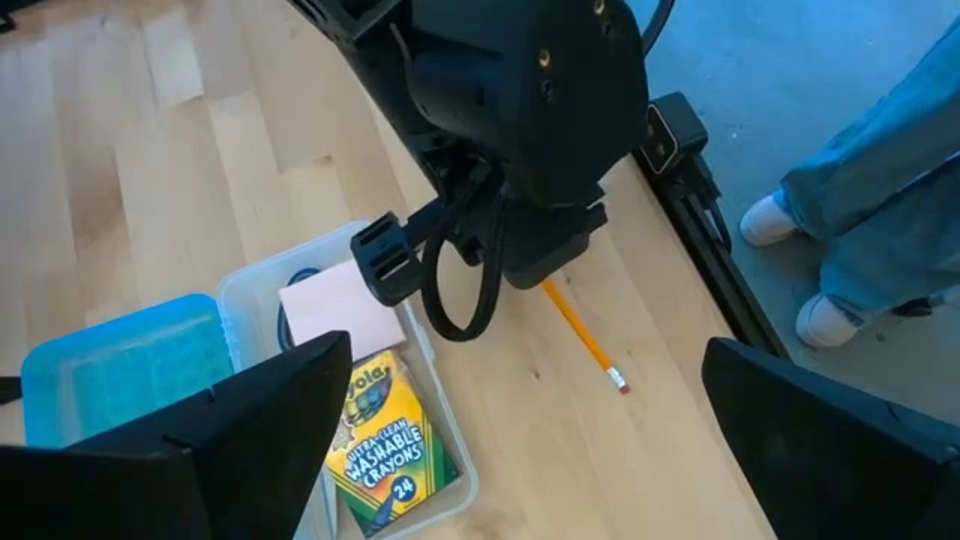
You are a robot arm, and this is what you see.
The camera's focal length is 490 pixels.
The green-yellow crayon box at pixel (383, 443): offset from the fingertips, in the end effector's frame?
left by 0.077 m / down by 0.156 m / forward by 0.163 m
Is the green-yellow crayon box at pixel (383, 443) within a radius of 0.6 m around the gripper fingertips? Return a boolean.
true
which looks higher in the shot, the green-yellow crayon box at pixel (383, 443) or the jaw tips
the jaw tips
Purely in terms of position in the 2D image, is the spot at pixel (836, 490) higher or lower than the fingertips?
lower
